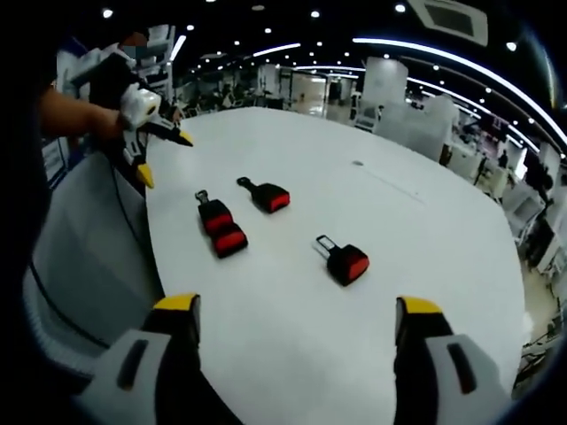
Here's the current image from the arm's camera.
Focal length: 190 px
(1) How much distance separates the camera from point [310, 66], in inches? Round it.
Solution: Around 173in.
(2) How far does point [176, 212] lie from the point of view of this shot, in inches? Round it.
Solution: Looks like 13in.
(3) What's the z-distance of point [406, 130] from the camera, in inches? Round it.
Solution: 34in from the camera.
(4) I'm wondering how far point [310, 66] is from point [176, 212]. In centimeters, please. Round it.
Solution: Close to 624cm.
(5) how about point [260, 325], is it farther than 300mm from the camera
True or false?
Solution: False
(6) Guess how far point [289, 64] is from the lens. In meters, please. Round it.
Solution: About 4.36m from the camera.
